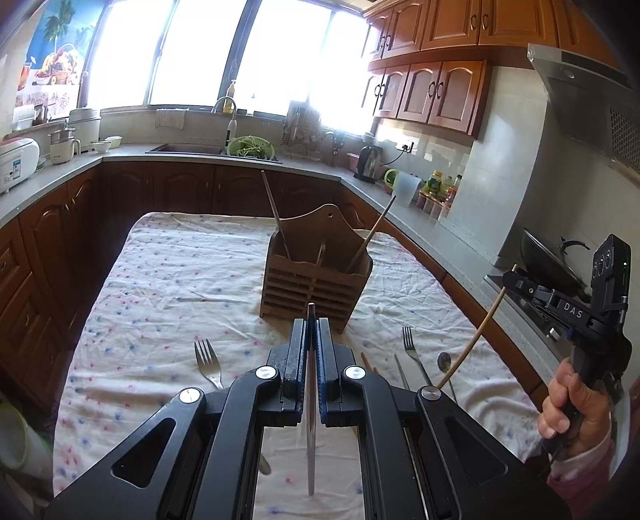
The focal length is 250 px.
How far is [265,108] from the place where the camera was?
5.420 feet

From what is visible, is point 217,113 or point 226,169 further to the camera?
point 217,113

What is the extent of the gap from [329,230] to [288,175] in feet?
3.414

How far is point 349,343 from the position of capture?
0.383 meters

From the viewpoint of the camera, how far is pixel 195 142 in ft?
4.900

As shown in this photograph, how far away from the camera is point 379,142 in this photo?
1.939 metres

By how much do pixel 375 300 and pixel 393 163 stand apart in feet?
5.229

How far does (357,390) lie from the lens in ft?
0.222

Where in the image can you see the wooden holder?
(315, 275)

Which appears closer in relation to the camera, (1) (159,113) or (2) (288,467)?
(2) (288,467)

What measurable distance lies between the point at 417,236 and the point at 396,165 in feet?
3.796

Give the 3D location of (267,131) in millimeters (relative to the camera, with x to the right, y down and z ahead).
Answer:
(-293, -957, 1602)

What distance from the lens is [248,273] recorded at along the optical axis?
0.476 m

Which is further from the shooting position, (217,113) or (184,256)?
(217,113)

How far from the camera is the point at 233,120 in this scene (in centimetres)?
141.2

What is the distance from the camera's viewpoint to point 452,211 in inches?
39.29

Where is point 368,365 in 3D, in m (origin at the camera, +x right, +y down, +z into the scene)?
(0.092, 0.157, 0.344)

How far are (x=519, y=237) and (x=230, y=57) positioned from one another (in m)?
2.161

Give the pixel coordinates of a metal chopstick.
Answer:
(311, 420)
